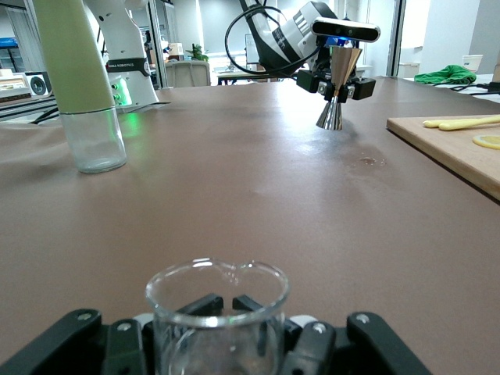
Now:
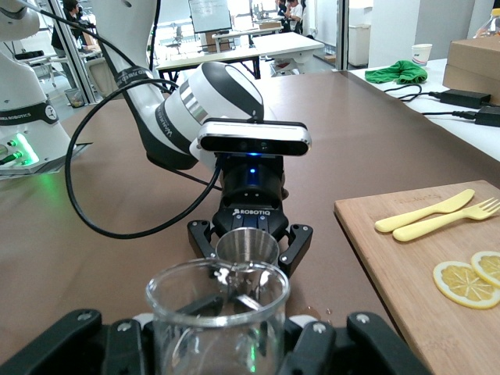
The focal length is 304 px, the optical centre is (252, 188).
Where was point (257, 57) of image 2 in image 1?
hidden
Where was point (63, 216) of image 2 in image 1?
[157, 126]
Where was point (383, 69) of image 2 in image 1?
[433, 73]
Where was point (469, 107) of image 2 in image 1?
out of view
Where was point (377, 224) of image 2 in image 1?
[425, 122]
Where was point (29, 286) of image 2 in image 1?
[141, 147]
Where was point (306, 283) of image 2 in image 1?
[365, 150]
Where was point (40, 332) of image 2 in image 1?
[156, 160]
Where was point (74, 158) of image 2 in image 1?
[157, 107]
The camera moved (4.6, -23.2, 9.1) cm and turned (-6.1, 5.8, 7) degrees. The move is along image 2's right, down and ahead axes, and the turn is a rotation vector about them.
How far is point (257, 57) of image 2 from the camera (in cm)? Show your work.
Same point in image 1: hidden, so can't triangulate
Depth by eye ~ 231.6 cm
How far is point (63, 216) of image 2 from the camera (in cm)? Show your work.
Same point in image 1: (157, 126)
Lens distortion: small
Without the rotation = (157, 126) rotated by (6.1, -5.8, -7) degrees = (109, 103)
Parallax in y = 103 - 216 = -113 px
Pixels from centre = 103 - 188 = -85 px
Depth = (focal length * move down - pixels from centre * move ahead) / parallax = (304 * (-23.2) - (-85) * 9.1) / (-113) = (-7052.8 - (-773.5)) / (-113) = -6279.3 / (-113) = 55.6 cm
